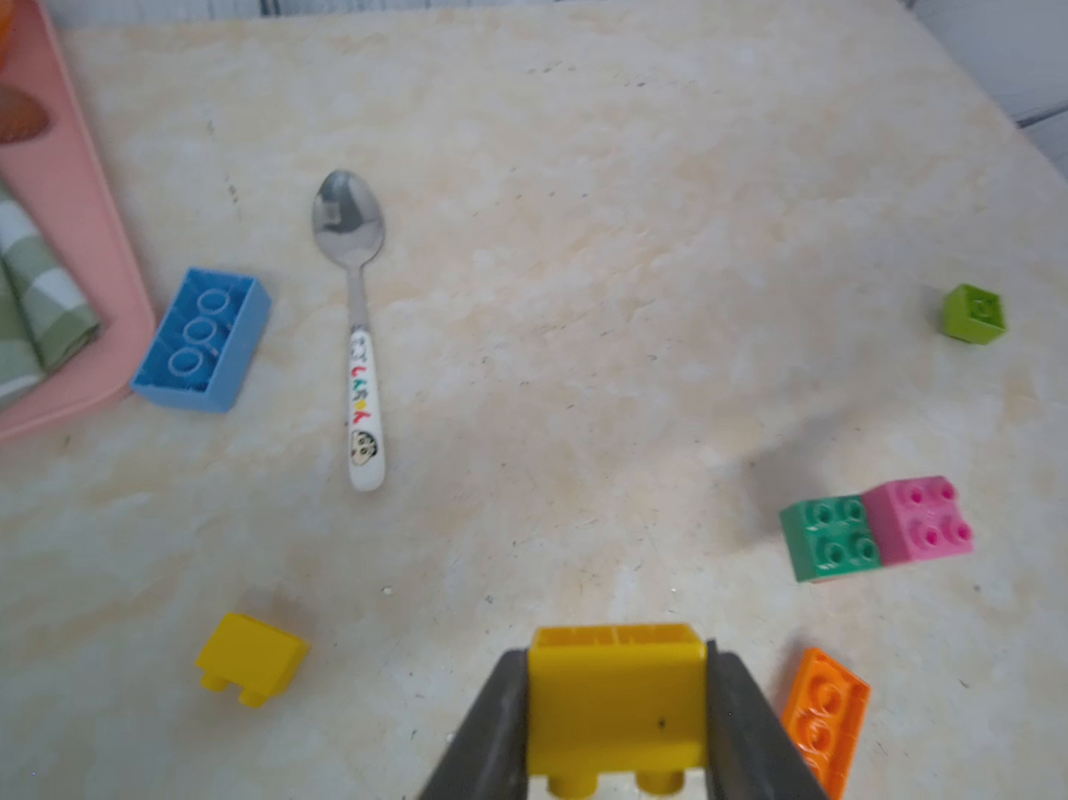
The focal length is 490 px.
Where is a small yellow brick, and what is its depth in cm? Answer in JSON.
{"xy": [251, 656], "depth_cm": 20.9}
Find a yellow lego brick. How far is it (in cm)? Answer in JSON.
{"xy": [616, 710], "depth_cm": 8.4}
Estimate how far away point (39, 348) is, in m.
0.253
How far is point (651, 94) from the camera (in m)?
0.437
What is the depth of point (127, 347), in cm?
27.2
